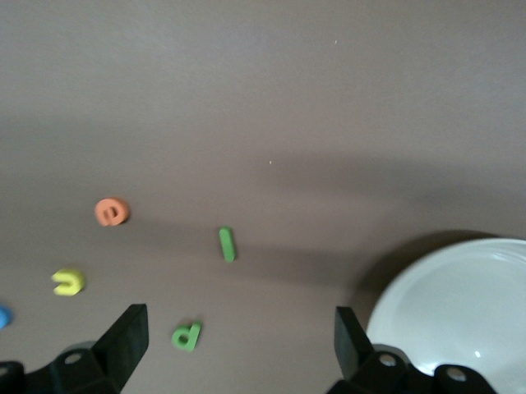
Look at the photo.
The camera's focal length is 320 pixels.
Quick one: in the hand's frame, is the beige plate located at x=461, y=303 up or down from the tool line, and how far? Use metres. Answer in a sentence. The up/down move of the end effector in its own frame that lines it up with the beige plate located at x=461, y=303 is 0.049 m down.
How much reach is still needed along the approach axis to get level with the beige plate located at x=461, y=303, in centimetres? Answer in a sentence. Along the tool axis, the beige plate located at x=461, y=303 sits beyond the tool tip by 11.5 cm.
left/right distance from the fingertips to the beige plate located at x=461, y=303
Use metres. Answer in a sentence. Measured left/right from the fingertips, the beige plate located at x=461, y=303 sits 0.190 m right.
